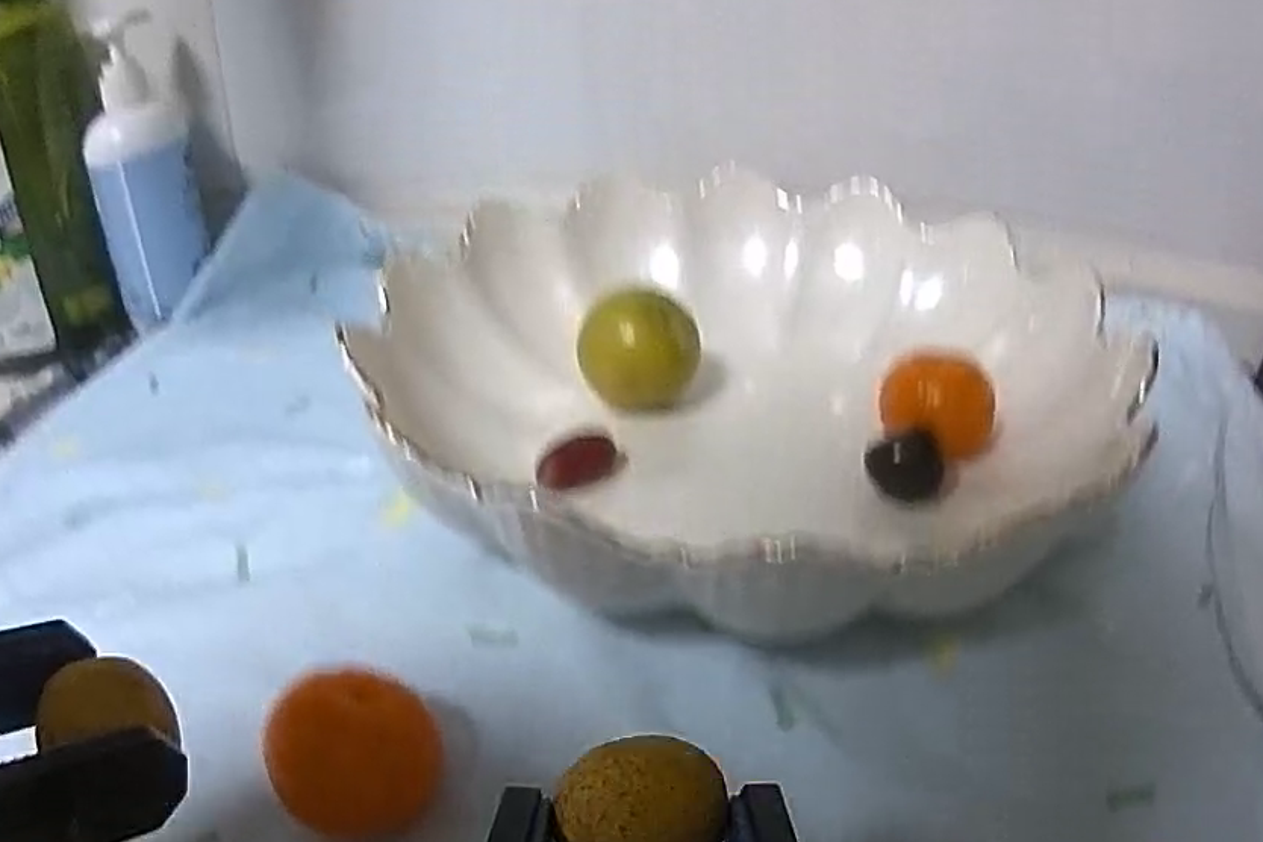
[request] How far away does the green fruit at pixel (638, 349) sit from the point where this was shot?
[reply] about 0.34 m
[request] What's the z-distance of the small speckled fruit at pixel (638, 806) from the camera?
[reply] about 0.11 m
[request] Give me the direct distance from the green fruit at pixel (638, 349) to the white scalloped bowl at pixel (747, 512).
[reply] about 0.08 m
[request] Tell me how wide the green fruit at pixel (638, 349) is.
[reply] about 0.05 m
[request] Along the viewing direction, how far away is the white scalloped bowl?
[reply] about 0.32 m
